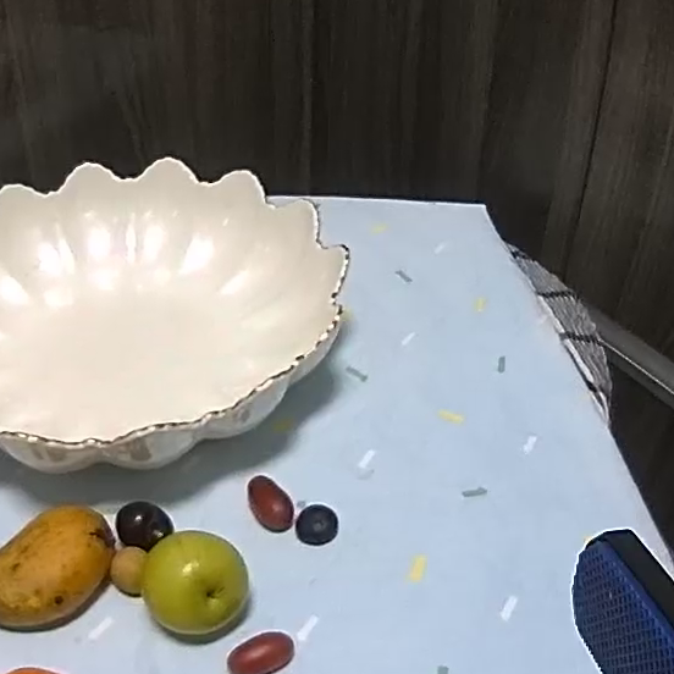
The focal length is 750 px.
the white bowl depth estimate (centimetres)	51.2
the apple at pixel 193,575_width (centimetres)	4.6
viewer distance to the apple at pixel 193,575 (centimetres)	30.8
